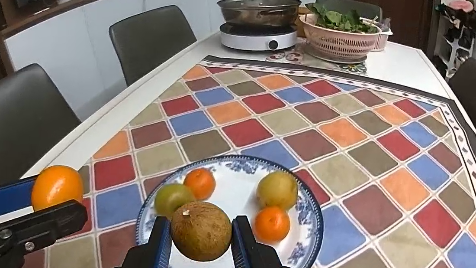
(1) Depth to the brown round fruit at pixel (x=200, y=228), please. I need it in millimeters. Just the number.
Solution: 103
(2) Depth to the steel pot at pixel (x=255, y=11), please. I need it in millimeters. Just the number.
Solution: 641
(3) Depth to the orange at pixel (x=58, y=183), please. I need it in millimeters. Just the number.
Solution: 130
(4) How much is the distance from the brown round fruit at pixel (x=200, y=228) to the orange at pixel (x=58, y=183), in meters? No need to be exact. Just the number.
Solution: 0.08
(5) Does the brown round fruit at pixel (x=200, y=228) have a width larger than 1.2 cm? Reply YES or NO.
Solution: YES
